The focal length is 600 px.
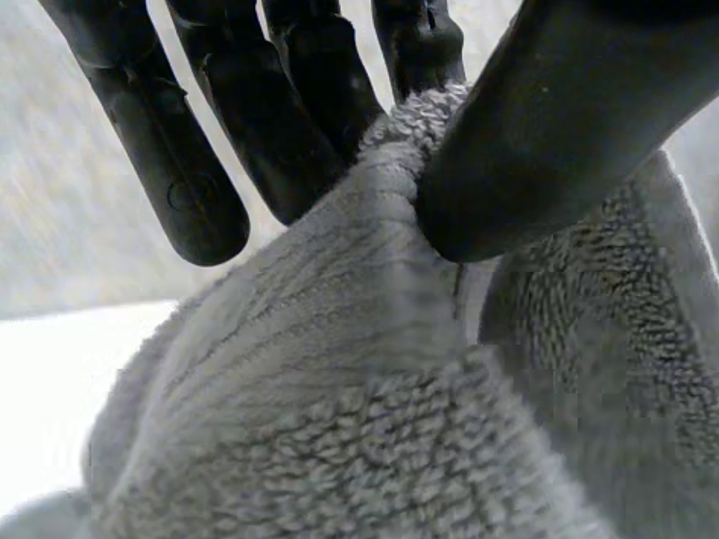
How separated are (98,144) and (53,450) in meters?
0.337

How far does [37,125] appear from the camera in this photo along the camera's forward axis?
1.834 feet

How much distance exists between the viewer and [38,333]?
0.547 metres

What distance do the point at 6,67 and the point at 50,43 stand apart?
0.044m

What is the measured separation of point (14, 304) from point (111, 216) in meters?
0.121

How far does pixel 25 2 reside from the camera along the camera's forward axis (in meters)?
0.536

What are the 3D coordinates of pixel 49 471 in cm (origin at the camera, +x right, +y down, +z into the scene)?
(-16.7, 10.9, 33.0)

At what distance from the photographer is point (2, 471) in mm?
331

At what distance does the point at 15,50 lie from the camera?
1.770 ft

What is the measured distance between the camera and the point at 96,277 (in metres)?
0.612

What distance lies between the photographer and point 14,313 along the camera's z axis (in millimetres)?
579

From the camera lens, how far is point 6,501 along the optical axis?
0.999 ft

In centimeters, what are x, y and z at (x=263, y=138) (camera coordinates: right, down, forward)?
(-2.0, -2.8, 12.9)

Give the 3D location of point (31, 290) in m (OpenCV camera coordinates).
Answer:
(-0.314, 0.020, 0.582)

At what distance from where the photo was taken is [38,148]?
0.563 m
